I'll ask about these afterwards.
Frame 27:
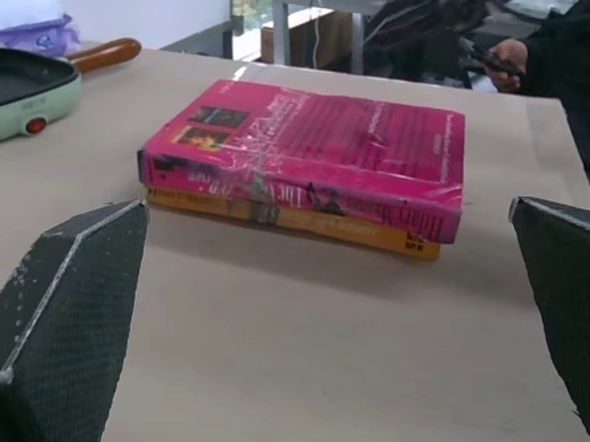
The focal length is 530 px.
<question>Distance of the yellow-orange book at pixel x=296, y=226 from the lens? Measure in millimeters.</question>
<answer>389 mm</answer>
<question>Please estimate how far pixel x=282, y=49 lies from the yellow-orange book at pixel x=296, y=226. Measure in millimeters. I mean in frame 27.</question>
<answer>1159 mm</answer>
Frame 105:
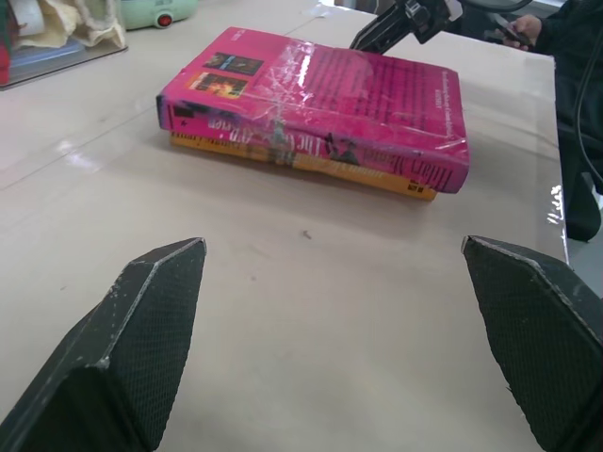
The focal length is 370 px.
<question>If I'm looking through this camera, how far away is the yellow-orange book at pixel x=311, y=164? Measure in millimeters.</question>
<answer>284 mm</answer>
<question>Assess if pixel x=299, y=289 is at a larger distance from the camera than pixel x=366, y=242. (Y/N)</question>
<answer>N</answer>
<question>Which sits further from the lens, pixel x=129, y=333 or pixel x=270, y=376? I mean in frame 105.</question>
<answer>Pixel x=270, y=376</answer>
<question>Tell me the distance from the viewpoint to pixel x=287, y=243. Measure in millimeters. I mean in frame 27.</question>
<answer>391 mm</answer>
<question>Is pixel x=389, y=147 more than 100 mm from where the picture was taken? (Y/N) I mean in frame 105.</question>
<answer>Y</answer>
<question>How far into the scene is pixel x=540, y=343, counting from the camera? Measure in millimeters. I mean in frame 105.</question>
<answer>69 mm</answer>
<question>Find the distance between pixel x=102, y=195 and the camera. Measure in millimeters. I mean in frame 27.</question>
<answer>437 mm</answer>
